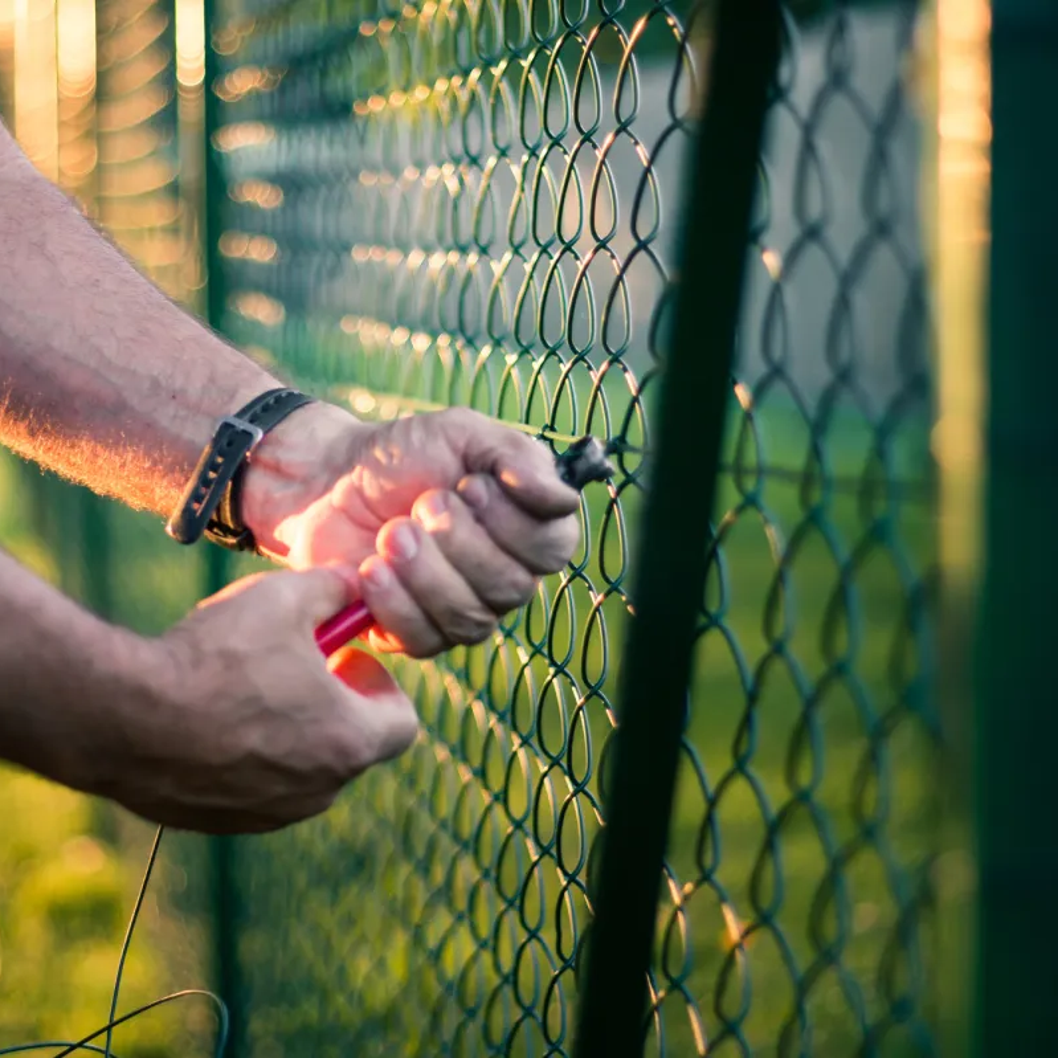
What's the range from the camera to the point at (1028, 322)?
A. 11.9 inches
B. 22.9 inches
B
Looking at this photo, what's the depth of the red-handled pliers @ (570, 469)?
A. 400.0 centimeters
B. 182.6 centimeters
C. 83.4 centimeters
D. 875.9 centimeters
C
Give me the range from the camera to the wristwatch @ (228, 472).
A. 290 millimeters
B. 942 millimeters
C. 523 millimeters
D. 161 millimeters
B
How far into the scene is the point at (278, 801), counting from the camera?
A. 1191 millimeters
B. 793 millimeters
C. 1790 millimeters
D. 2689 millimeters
B
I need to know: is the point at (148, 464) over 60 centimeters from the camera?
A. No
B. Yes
B
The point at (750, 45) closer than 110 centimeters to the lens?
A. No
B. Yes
B
